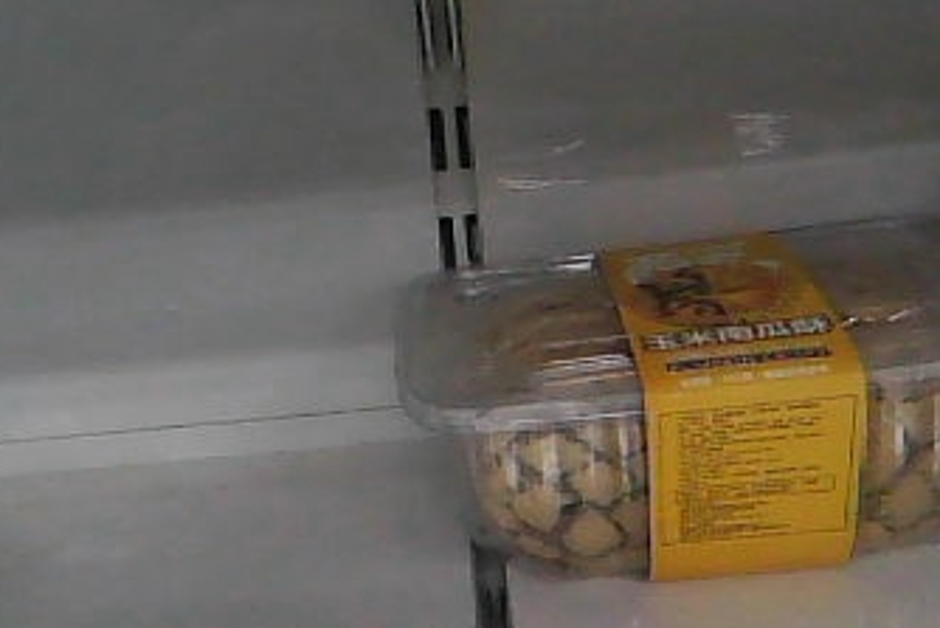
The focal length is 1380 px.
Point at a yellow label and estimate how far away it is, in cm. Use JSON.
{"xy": [741, 406], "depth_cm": 47.4}
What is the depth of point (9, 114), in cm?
61.9
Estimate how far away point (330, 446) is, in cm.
67.6
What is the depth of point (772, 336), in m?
0.491
